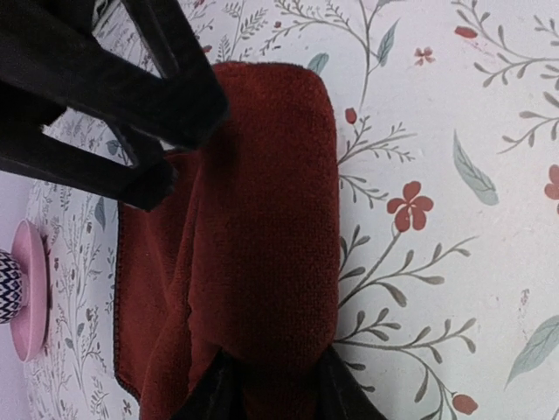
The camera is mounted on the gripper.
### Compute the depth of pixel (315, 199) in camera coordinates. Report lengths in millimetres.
87 mm.

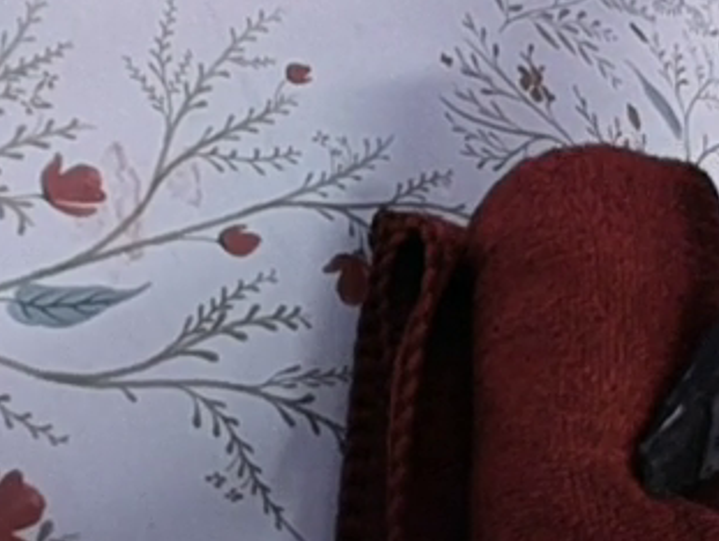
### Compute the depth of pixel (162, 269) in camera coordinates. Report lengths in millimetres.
130 mm.

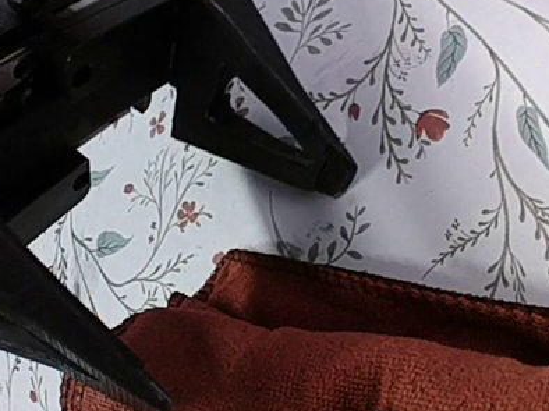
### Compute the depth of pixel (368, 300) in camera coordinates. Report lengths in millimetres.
137 mm.

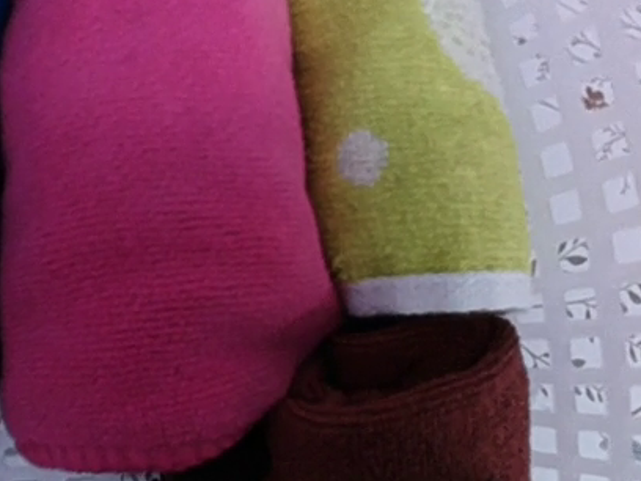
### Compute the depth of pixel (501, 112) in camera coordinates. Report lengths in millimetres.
102 mm.

